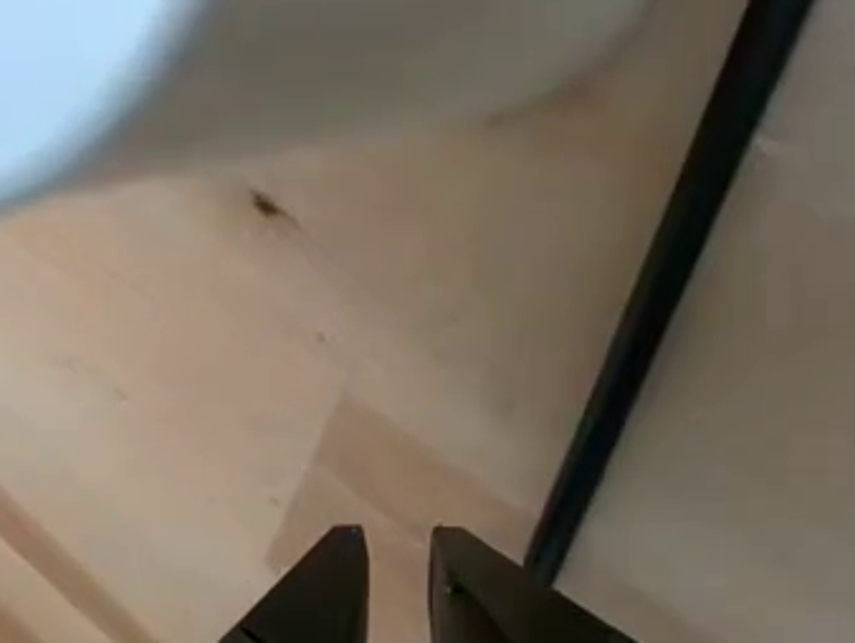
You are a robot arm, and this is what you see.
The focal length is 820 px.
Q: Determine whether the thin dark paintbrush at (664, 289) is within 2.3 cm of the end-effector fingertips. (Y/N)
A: N
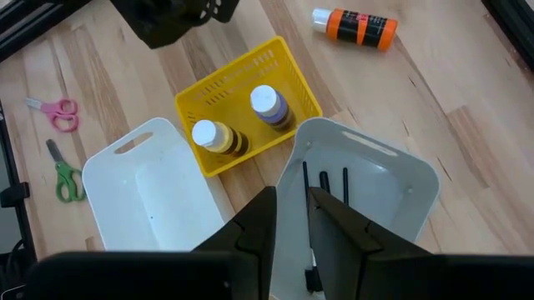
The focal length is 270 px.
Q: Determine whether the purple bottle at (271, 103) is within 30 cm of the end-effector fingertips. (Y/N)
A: Y
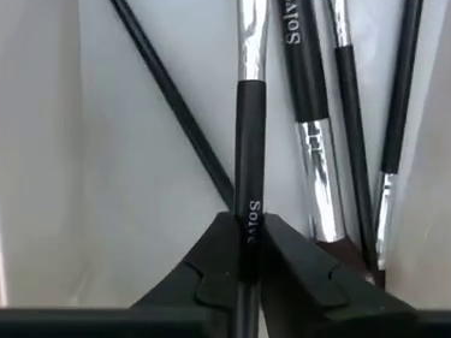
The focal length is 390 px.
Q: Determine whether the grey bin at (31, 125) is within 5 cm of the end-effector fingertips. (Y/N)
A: N
